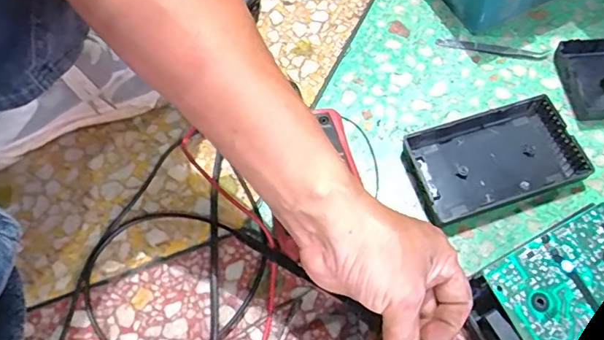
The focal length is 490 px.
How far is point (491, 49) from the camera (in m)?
0.525
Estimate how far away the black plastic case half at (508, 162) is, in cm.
45.7
